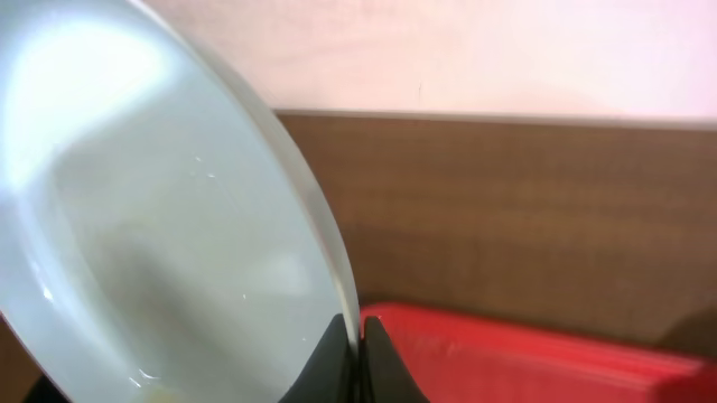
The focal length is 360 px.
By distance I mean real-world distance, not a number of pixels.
The estimated distance from point 143,121 to point 216,175 is 2.8 cm.
The estimated distance from point 430,113 to point 621,119 is 18.6 cm.
The estimated distance from point 287,170 to point 352,47 is 30.2 cm.
Measured from the camera, point 621,119 is 35.6 cm away.
Point 216,175 has a depth from the camera of 10.7 cm.
Relative to the camera, point 430,113 sits at a depth of 40.4 cm.
Looking through the camera, point 143,121 is about 10.9 cm away.
Checking point 352,47 against point 287,170, the farther from the camera turns out to be point 352,47.
